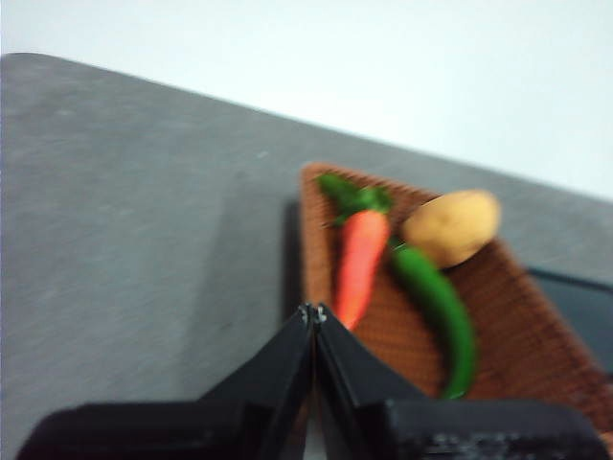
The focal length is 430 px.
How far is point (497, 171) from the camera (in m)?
0.876
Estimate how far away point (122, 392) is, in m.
0.237
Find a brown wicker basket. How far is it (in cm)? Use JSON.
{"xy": [536, 335], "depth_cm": 32.4}
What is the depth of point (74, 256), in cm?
31.3
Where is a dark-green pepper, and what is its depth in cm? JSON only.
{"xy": [441, 312], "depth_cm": 34.2}
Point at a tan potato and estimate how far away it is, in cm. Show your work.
Location: (452, 225)
Edges: (436, 198), (473, 254)
Size in the image = sqrt((473 - 436)^2 + (254 - 198)^2) = 67 px
Real size: about 6.2 cm
Distance from the camera = focal length * real size / size in the image = 430 * 6.2 / 67 = 39.8 cm
